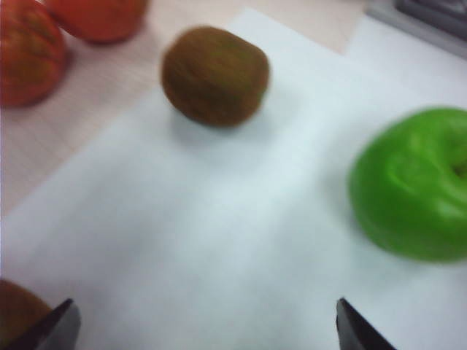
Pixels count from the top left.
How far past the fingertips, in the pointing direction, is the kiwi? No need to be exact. 13 cm
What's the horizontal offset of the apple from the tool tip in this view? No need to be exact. right by 8 cm
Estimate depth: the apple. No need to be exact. 14 cm
